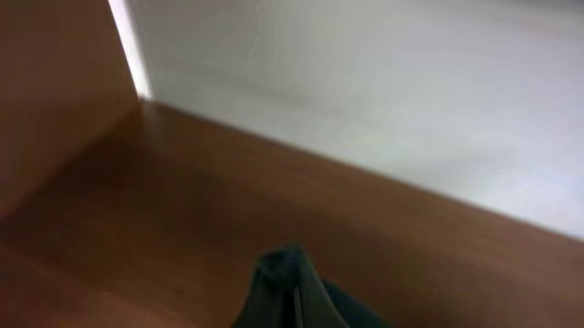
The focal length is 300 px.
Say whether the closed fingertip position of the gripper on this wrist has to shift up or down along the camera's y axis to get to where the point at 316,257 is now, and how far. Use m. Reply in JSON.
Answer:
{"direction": "down", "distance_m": 0.129}

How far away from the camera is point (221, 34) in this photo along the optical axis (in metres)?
0.565

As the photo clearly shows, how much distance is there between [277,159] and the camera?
2.167 feet

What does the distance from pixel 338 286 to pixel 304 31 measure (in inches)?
17.12

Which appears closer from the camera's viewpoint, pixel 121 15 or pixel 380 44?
pixel 380 44

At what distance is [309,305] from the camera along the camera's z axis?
0.062 m

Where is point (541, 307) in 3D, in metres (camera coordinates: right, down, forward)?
(0.426, 0.245, 0.502)

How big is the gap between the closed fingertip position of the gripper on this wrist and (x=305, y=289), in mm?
27

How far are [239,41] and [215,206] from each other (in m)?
0.318

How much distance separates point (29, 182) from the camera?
1.759 ft

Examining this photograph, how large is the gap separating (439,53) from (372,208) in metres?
0.306

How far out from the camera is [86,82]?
580 millimetres

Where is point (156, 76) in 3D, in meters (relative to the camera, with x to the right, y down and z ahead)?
(-0.325, -0.209, 0.702)

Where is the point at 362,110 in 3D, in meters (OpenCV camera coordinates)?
(0.136, -0.105, 0.575)

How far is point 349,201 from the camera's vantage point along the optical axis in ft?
1.986

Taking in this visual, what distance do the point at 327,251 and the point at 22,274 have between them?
47.9 cm

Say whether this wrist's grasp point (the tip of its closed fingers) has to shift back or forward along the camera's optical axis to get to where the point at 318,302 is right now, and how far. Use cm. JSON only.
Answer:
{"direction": "back", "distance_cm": 3.2}

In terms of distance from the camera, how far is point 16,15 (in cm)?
44.1

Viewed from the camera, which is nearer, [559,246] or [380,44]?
[380,44]

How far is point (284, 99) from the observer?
2.042 ft

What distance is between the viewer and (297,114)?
0.637 m

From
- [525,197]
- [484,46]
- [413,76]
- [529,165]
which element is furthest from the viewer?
[525,197]

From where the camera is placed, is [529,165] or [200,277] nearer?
[200,277]

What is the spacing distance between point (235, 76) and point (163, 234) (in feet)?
1.125

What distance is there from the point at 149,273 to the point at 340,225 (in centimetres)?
34.0

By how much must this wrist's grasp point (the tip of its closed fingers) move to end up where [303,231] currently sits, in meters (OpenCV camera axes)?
(0.021, 0.091, 0.454)

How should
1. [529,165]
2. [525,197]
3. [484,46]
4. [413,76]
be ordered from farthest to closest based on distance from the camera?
[525,197] > [529,165] > [413,76] > [484,46]
